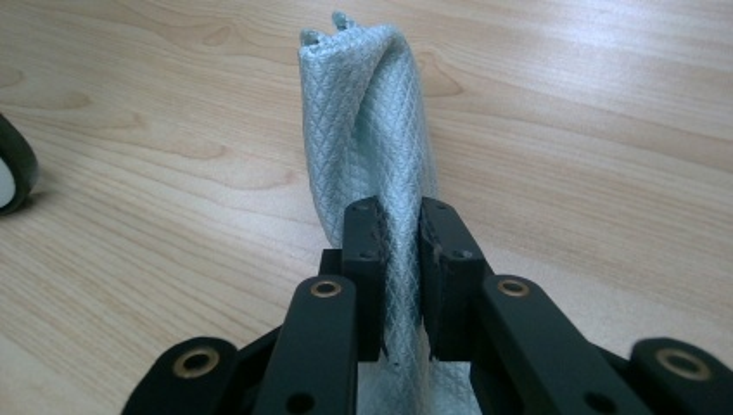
Between the surface at x=713, y=154 and the pale green cloth at x=372, y=130, the object deeper in the scene is the surface at x=713, y=154.
Between the surface at x=472, y=52 and the surface at x=512, y=289, the object deeper in the scene is the surface at x=472, y=52.
Between the surface at x=528, y=42 and the surface at x=408, y=334, the object deeper in the scene is the surface at x=528, y=42.
Between the surface at x=642, y=294 and the surface at x=234, y=153, the object deeper in the scene is the surface at x=234, y=153.
